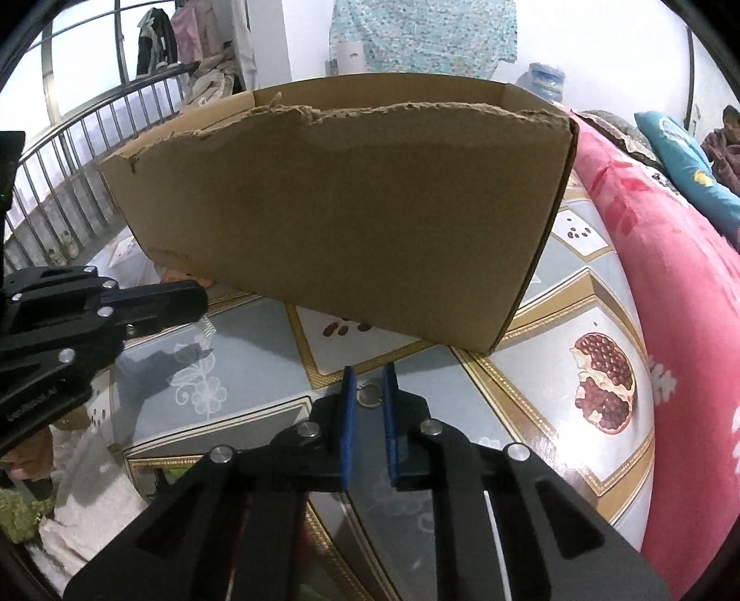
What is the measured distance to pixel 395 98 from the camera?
0.218 m

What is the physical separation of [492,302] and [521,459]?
0.204 feet

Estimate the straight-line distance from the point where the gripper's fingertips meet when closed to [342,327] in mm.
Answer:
37

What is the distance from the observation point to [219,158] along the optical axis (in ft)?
0.308

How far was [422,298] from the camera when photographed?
0.119m

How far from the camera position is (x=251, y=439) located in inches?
4.44

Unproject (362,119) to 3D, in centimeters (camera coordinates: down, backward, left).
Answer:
(-5.3, -6.9, 0.1)

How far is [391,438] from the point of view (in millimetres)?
79

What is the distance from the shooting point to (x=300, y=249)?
0.400 ft

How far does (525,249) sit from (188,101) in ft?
7.649

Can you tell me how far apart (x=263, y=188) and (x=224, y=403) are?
10.4 cm

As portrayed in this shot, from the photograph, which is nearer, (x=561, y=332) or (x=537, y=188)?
(x=537, y=188)

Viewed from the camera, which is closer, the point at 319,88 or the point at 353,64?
the point at 319,88

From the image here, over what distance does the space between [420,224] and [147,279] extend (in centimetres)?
24.0

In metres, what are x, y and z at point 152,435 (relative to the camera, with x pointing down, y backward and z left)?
(0.072, -0.111, 0.118)

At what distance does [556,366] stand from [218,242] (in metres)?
0.195

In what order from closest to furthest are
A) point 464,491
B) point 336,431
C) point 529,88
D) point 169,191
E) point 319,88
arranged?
point 464,491 → point 336,431 → point 169,191 → point 319,88 → point 529,88

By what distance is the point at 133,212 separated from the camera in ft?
0.507

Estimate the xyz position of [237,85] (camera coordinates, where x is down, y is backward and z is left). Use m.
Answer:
(-1.559, -1.405, 0.919)

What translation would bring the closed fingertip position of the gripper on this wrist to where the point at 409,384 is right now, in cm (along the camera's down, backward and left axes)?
(0.0, 0.1, -1.9)

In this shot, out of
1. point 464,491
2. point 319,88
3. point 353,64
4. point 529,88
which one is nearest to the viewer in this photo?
point 464,491

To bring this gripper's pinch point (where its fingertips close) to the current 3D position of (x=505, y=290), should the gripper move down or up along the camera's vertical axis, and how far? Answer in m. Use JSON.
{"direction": "up", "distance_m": 0.042}

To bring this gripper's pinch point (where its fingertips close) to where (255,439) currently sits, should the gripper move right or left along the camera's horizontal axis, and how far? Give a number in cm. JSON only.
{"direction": "left", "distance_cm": 5.2}

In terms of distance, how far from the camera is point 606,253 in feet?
0.581

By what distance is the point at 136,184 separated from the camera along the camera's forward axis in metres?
0.125

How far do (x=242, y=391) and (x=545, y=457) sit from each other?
0.485ft

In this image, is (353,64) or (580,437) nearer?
(580,437)
